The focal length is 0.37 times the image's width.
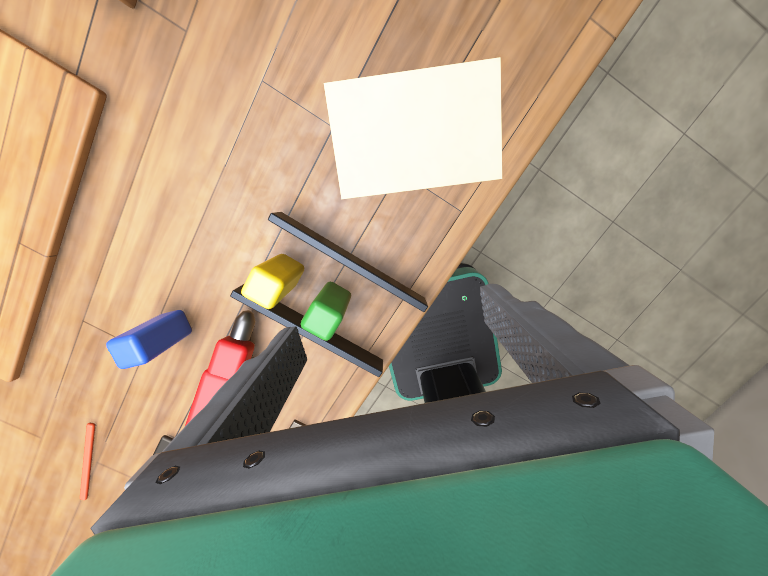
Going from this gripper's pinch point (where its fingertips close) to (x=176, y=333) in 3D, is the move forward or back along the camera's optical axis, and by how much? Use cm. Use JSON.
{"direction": "forward", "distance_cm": 37.8}

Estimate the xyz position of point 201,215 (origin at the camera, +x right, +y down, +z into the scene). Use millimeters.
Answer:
(-328, -130, 550)

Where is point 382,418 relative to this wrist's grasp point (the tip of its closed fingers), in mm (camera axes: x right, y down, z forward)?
(-4, 8, -114)

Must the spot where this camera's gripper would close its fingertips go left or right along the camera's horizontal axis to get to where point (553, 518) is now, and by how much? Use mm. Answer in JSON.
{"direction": "right", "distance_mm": 19}

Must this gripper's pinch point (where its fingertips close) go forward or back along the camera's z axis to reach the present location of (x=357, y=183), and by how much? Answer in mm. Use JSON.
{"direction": "forward", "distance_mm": 345}

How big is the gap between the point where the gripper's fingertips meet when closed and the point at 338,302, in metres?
0.32

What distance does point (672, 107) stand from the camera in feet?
4.07

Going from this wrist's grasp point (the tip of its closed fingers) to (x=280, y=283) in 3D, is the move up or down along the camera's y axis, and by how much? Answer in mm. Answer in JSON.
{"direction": "up", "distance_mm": 29}

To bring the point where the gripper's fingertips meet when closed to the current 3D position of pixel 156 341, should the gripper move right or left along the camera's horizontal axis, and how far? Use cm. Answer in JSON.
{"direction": "left", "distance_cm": 38.8}

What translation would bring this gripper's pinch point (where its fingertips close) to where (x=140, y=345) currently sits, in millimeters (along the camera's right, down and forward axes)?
(-391, 69, 302)

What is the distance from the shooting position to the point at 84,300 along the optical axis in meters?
0.60

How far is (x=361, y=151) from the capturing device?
515 millimetres

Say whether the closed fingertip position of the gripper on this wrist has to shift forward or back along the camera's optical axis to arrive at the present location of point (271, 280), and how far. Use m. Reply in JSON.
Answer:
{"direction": "forward", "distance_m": 0.263}

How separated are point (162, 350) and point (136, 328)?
5.5cm

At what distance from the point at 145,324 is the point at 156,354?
0.201 ft

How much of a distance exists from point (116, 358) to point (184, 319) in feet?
0.40

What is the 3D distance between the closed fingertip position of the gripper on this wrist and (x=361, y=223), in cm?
39.3

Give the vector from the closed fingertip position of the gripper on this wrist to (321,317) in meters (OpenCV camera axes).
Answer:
(-0.098, 0.022, 0.277)

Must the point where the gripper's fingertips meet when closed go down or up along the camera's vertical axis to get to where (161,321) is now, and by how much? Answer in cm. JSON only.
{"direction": "down", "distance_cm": 3.7}

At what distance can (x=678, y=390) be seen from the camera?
1601 mm
